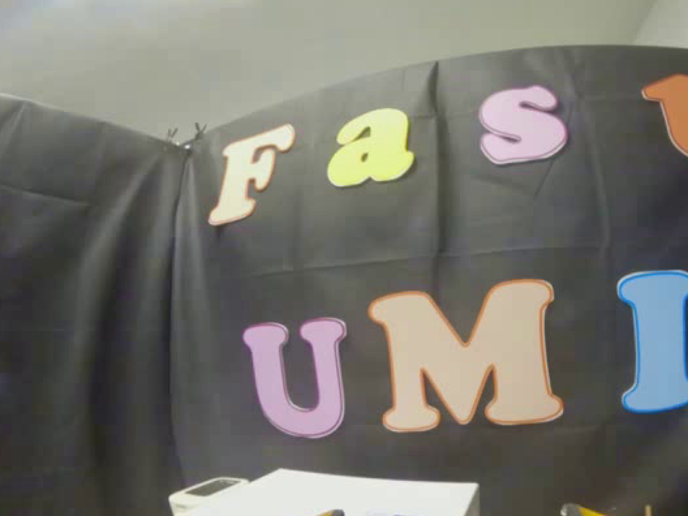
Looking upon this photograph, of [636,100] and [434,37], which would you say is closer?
[636,100]

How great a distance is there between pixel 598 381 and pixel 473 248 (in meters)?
0.39

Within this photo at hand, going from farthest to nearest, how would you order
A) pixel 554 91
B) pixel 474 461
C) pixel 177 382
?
pixel 177 382, pixel 554 91, pixel 474 461

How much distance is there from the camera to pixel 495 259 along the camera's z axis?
0.79m

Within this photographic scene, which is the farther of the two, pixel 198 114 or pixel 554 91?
pixel 198 114

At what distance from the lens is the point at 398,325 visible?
83.9cm

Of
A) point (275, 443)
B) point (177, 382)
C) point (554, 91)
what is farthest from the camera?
point (177, 382)

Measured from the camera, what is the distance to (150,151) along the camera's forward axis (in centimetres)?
127.5

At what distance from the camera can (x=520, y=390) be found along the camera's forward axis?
696 millimetres

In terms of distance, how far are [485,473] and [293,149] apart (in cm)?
102.5

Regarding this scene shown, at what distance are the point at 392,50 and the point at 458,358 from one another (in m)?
1.08

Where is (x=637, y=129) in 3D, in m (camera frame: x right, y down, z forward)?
(0.603, -0.365, 0.722)

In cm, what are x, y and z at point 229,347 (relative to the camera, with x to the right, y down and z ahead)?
(-30.9, 24.9, 106.1)

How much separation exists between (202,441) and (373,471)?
544 millimetres

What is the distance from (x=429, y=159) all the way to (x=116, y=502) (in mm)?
1283

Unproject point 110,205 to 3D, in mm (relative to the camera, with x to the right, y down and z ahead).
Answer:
(-720, -218, 1118)

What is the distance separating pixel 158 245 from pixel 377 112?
2.513 feet

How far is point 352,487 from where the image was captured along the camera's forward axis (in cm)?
63.8

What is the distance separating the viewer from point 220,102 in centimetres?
147.3

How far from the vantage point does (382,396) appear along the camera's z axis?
823 millimetres

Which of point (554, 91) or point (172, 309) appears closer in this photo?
point (554, 91)

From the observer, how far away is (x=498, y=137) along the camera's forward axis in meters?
0.87

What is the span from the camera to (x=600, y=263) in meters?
0.69
